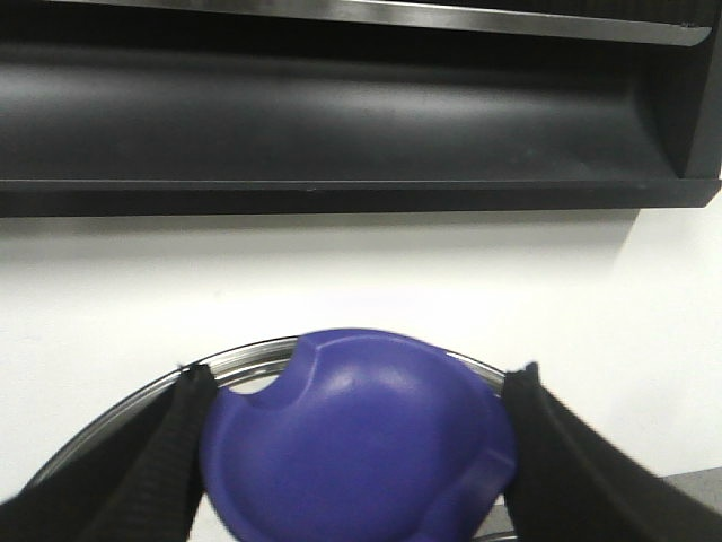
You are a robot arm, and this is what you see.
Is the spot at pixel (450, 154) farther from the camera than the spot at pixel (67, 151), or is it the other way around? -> The spot at pixel (450, 154).
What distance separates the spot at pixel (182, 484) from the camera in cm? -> 6.9 cm.
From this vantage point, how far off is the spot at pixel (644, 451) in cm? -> 56.9 cm.
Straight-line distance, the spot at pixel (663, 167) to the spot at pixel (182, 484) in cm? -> 44.7 cm.
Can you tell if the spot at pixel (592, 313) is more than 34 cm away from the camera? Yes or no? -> Yes.
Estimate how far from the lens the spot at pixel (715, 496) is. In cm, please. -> 56.0 cm.
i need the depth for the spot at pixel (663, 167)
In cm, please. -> 42.7 cm.
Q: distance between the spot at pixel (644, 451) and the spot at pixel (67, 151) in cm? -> 58.0 cm.
